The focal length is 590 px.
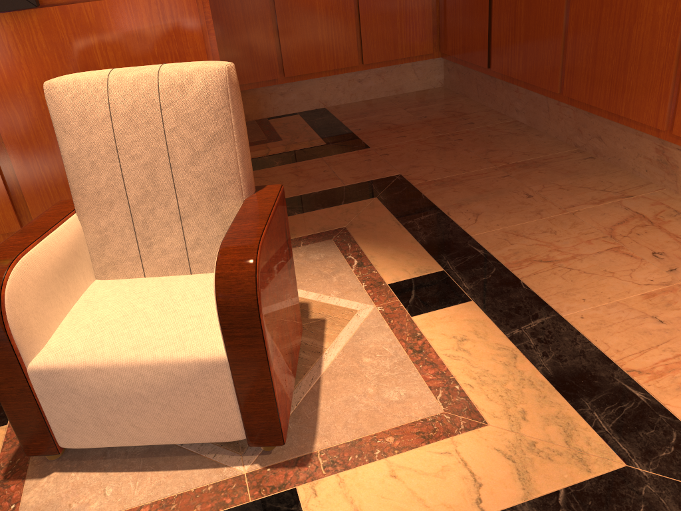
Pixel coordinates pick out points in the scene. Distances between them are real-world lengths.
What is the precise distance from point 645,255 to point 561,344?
2.31 feet

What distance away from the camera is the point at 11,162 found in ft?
6.91

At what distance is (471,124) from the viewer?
3957 mm

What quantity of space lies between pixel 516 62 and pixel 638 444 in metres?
2.75

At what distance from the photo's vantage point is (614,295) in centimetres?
211

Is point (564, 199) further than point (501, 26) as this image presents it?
No

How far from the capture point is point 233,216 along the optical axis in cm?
175

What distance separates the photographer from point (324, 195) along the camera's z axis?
3.15 m

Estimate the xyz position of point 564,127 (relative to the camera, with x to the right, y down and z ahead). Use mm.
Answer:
(1322, -617, 3482)

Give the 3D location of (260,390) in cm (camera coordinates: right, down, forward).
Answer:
(-20, 40, 150)

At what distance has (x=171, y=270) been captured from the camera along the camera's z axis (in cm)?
179

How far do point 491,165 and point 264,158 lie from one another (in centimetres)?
141

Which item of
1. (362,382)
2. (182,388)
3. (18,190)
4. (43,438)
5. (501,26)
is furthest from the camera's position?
(501,26)

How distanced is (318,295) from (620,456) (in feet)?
3.86

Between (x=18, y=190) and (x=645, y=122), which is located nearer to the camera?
(x=18, y=190)

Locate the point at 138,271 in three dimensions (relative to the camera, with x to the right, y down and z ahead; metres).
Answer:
(-0.62, 0.12, 1.80)

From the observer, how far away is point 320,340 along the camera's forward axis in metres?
2.05

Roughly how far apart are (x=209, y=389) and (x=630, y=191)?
2.26 meters

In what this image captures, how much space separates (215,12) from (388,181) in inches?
75.1

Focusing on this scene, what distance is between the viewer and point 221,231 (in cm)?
175

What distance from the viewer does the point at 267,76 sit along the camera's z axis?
4411mm

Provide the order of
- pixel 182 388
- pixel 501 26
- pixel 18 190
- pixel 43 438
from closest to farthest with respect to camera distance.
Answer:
pixel 182 388 < pixel 43 438 < pixel 18 190 < pixel 501 26

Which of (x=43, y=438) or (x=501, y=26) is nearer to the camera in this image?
(x=43, y=438)
